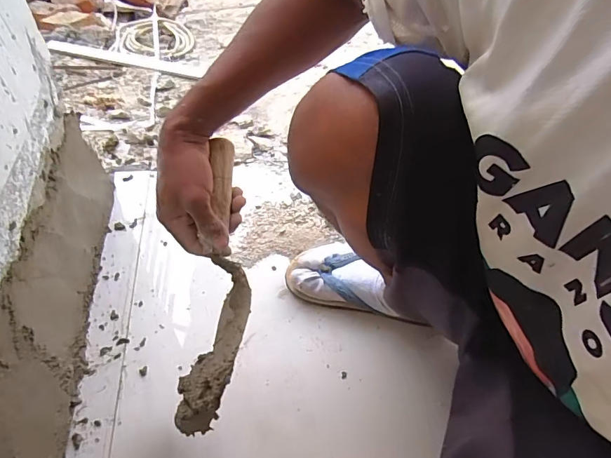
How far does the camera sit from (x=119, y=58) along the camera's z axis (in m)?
1.113

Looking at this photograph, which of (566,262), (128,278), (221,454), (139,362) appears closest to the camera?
(566,262)

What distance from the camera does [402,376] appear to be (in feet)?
1.955

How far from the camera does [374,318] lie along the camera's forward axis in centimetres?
64.7

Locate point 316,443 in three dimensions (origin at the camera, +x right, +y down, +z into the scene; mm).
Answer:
(14, 284, 544)

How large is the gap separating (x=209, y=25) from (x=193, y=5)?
0.641ft

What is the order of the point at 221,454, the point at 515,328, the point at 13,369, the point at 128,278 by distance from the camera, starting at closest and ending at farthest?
the point at 515,328, the point at 13,369, the point at 221,454, the point at 128,278

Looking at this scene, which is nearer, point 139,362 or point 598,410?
point 598,410

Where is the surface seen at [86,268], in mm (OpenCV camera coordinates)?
(-336, 61, 625)

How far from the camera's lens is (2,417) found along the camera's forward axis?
0.407m

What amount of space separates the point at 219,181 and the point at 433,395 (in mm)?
418

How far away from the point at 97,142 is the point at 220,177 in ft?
1.845

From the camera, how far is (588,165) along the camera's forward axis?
0.630ft

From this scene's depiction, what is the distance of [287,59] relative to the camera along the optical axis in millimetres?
410

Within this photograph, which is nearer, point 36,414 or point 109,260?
point 36,414

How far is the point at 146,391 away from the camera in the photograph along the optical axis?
1.822 ft

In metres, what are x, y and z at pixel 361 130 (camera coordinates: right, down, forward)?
(0.034, -0.060, 0.251)

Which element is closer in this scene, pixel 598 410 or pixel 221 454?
pixel 598 410

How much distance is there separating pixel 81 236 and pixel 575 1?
64.5 cm

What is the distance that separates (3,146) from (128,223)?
28.0 centimetres

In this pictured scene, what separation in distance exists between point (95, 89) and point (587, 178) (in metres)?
1.077

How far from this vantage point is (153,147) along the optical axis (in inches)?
34.17

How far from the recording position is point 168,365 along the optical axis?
57.8cm
